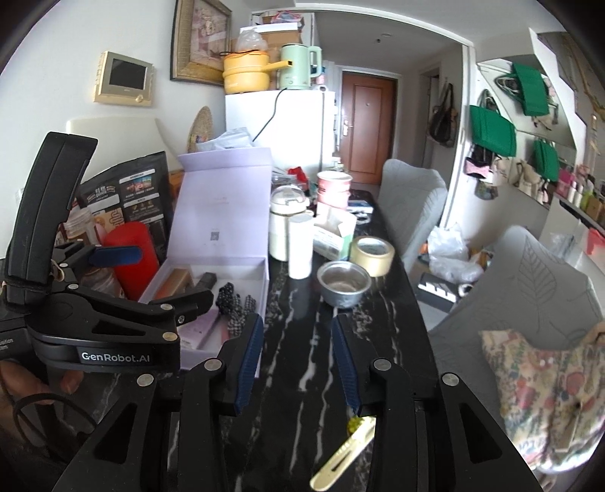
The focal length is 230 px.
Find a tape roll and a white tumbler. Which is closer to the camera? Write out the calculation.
Tape roll: at (377, 257), depth ≈ 48.0 cm
White tumbler: at (299, 224), depth ≈ 42.8 cm
Compare the depths: 42.8 < 48.0
Answer: white tumbler
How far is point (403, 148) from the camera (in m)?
2.89
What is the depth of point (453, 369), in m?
0.39
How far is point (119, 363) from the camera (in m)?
0.08
